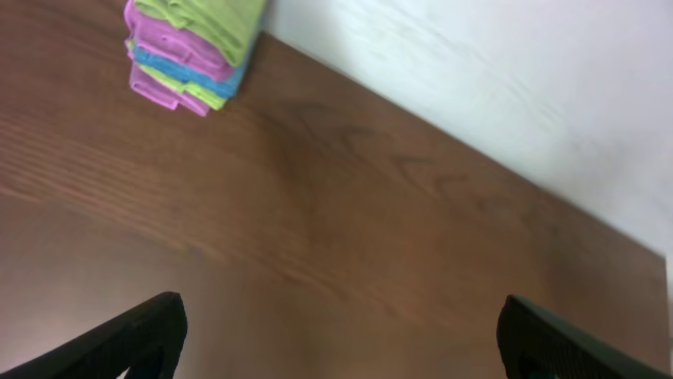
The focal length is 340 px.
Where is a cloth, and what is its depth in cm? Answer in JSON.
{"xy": [169, 42], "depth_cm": 36.9}
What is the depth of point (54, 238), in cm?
38.3
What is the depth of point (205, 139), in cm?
47.4
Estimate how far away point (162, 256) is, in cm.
42.4
